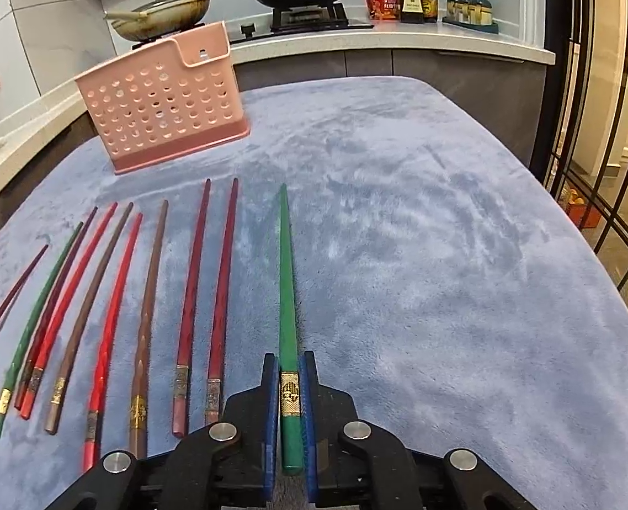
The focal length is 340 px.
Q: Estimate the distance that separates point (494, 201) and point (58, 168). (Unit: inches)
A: 25.8
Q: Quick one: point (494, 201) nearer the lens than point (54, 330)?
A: Nope
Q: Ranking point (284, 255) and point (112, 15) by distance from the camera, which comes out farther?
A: point (112, 15)
